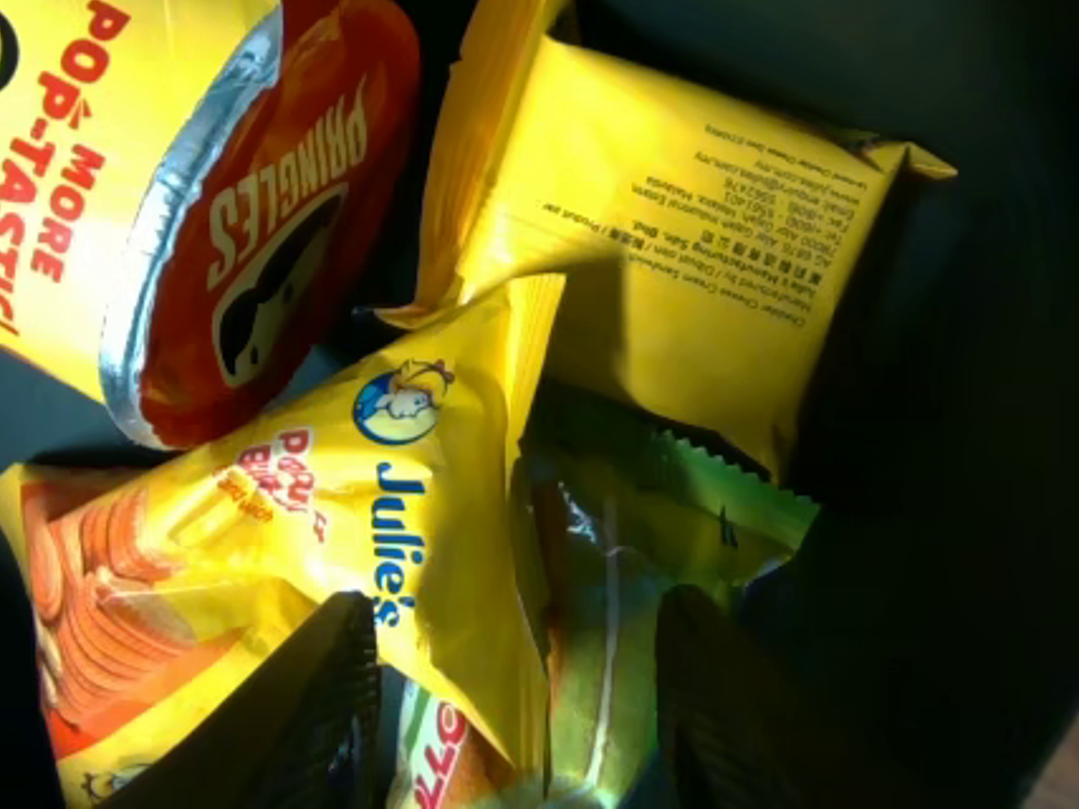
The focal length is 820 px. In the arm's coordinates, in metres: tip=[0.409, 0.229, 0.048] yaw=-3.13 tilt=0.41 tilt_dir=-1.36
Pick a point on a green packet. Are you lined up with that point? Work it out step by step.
Green packet: pixel (658, 519)
Going straight down, the gripper lands at: (517, 603)
Gap right in the image ≈ 0.021 m
Gap up in the image ≈ 0.008 m
Image right, in the arm's axes = (cos(yaw), sin(yaw)) = (cos(-3.13), sin(-3.13)) = (-1.000, -0.012)
Image up, in the arm's axes = (-sin(yaw), cos(yaw)) = (0.012, -1.000)
Move = gap right × image right + gap up × image up = 0.021 × (-1.000, -0.012) + 0.008 × (0.012, -1.000) = (-0.021, -0.008) m
New position = tip + move = (0.409, 0.229) + (-0.021, -0.008) = (0.388, 0.221) m
Distance to move = √((-0.021)² + (-0.008)²) = 0.022 m
Lined up (within 0.02 m)? 0.022 ≥ 0.02, so no
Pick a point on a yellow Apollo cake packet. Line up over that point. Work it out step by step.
Yellow Apollo cake packet: pixel (620, 178)
Going straight down, the gripper lands at: (517, 603)
Gap right in the image ≈ 0.014 m
Gap up in the image ≈ 0.059 m
Image right, in the arm's axes = (cos(yaw), sin(yaw)) = (cos(-3.13), sin(-3.13)) = (-1.000, -0.012)
Image up, in the arm's axes = (-sin(yaw), cos(yaw)) = (0.012, -1.000)
Move = gap right × image right + gap up × image up = 0.014 × (-1.000, -0.012) + 0.059 × (0.012, -1.000) = (-0.013, -0.059) m
New position = tip + move = (0.409, 0.229) + (-0.013, -0.059) = (0.396, 0.170) m
Distance to move = √((-0.013)² + (-0.059)²) = 0.060 m
Lined up to begin with (within 0.02 m)? 0.060 ≥ 0.02, so no
